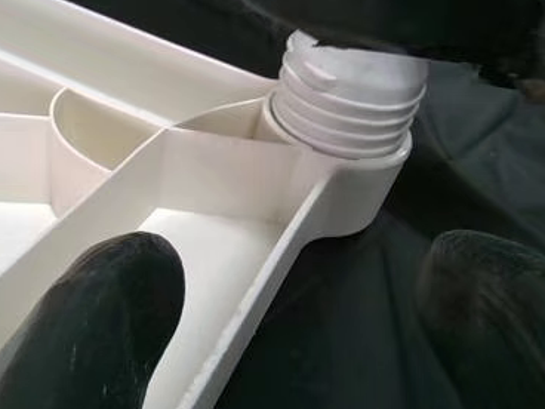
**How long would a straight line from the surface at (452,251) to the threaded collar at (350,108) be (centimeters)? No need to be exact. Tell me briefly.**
distance from the surface at (452,251) to the threaded collar at (350,108) is roughly 10 centimeters

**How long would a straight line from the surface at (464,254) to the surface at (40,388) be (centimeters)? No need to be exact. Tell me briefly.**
distance from the surface at (464,254) to the surface at (40,388) is roughly 6 centimeters

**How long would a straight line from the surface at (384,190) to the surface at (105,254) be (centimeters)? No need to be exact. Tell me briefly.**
distance from the surface at (384,190) to the surface at (105,254) is roughly 15 centimeters

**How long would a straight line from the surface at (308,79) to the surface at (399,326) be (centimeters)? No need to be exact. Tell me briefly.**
distance from the surface at (308,79) to the surface at (399,326) is roughly 9 centimeters

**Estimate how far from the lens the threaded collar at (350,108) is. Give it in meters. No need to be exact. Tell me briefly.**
The threaded collar at (350,108) has a depth from the camera of 0.19 meters.

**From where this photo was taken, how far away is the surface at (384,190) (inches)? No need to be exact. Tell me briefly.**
The camera sees the surface at (384,190) at a depth of 9 inches.

